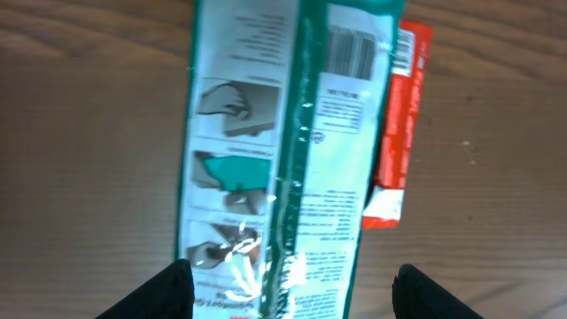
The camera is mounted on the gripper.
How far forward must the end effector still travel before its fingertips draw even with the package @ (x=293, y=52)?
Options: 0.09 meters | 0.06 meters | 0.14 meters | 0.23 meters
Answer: 0.14 meters
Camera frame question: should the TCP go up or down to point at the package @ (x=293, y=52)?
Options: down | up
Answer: up
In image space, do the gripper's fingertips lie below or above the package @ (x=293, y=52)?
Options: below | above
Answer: below
